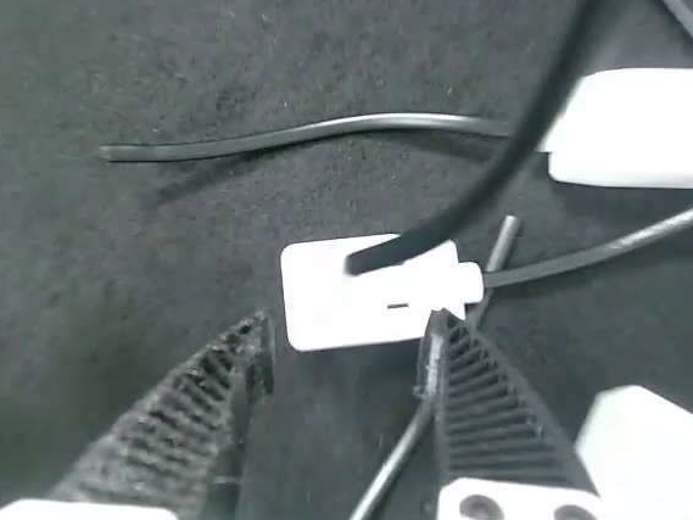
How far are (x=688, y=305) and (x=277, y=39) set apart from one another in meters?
0.143

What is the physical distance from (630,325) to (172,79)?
152 millimetres

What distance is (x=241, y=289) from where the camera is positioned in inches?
6.28

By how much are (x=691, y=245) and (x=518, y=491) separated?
11.6cm

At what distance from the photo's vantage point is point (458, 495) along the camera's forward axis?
3.03 inches

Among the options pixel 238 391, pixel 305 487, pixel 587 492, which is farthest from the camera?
pixel 305 487

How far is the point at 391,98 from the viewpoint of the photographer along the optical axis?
16.4 centimetres

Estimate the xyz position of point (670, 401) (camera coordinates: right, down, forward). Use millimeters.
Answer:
(91, 40, 154)

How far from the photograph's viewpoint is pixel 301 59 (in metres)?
0.166

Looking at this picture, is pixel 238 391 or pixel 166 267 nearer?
pixel 238 391

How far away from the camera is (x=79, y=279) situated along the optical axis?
0.528 ft

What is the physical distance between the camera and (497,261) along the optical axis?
159 mm

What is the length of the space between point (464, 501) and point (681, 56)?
0.155 meters

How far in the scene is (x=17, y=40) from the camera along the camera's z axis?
17.0 centimetres

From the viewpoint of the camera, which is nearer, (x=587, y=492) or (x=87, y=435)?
(x=587, y=492)

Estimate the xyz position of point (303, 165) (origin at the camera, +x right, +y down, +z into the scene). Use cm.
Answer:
(-1.3, -2.8, 16.3)

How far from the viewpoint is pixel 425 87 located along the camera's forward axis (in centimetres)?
16.5

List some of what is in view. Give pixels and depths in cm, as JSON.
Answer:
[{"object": "white corded block", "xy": [358, 298], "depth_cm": 13.5}]
